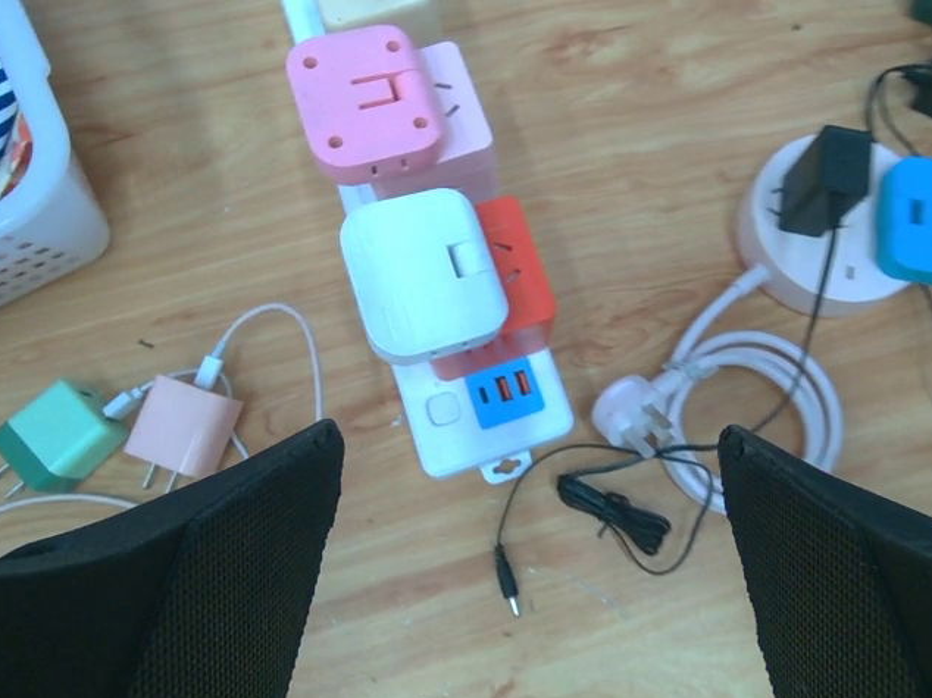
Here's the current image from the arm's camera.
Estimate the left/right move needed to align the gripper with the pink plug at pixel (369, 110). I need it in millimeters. Something like 70 millimeters left.
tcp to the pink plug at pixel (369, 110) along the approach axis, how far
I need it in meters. Around 0.166 meters to go.
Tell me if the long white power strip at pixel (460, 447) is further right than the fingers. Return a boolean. False
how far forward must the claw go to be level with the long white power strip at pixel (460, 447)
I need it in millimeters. The long white power strip at pixel (460, 447) is 85 millimeters ahead.
